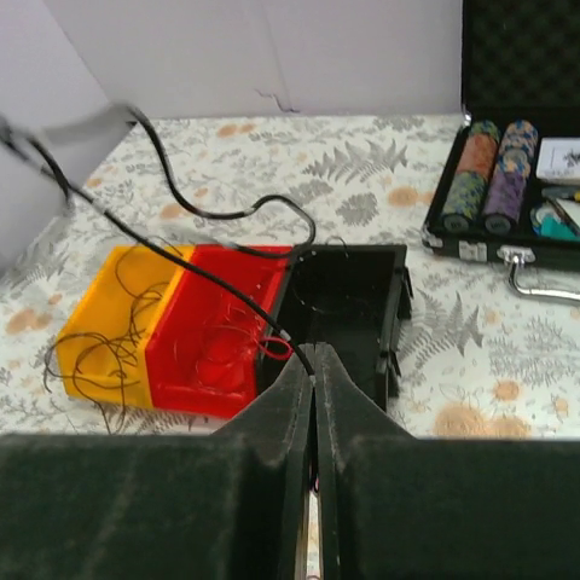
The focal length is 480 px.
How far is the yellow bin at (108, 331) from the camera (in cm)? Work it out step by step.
Physical span ≈ 18.3 cm
Edges: (98, 401), (135, 247)
Apparent span = √((135 - 98)² + (401 - 247)²) = 158 px
Distance = focal length · physical span / apparent span = 480 · 18.3 / 158 = 55.6 cm
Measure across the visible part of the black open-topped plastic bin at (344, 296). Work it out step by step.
Physical span ≈ 11.9 cm
Edges: (275, 307), (399, 328)
Apparent span = √((399 - 275)² + (328 - 307)²) = 126 px
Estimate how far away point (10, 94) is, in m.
0.780
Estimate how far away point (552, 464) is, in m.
0.032
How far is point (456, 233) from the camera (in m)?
0.505
